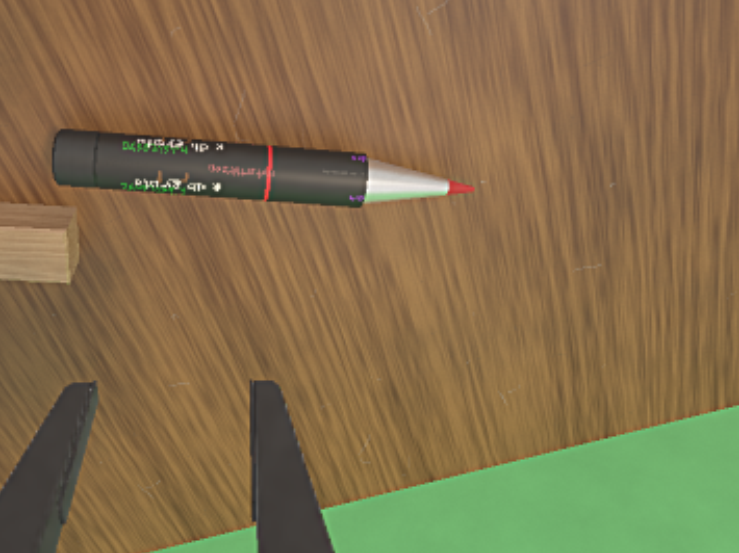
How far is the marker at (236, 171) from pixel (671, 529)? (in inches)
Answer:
23.0
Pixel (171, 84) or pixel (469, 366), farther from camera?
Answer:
pixel (469, 366)
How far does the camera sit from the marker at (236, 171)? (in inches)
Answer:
8.0
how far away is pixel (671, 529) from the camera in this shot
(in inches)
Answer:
25.3
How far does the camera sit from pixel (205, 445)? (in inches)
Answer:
11.5
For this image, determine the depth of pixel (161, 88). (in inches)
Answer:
8.0
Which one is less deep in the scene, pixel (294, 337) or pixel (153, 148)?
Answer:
pixel (153, 148)
